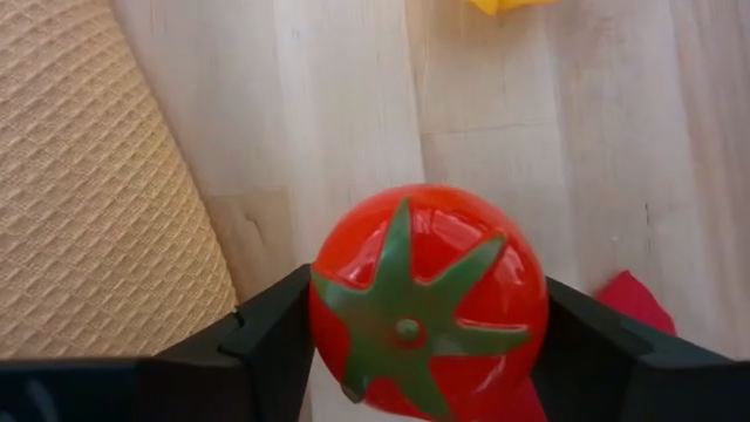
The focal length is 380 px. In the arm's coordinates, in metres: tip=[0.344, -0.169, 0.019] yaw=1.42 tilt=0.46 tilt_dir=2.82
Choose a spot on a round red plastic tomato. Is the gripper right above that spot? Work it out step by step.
Round red plastic tomato: at (428, 298)
Spot straight below the gripper: (413, 280)
Offset right in the picture ≈ -0.003 m
Offset up in the picture ≈ 0.000 m
Picture right, in the arm's axes = (cos(yaw), sin(yaw)) = (cos(1.42), sin(1.42)) = (0.150, 0.989)
Picture up, in the arm's axes = (-sin(yaw), cos(yaw)) = (-0.989, 0.150)
Move = offset right · picture right + offset up · picture up = -0.003 · (0.150, 0.989) + 0.000 · (-0.989, 0.150) = (0.000, -0.003) m
Goal = tip + move = (0.344, -0.169) + (0.000, -0.003) = (0.344, -0.172) m
Length of the move = √(0.000² + (-0.003)²) = 0.003 m
Lined up (within 0.02 m)? 0.003 < 0.02, so yes
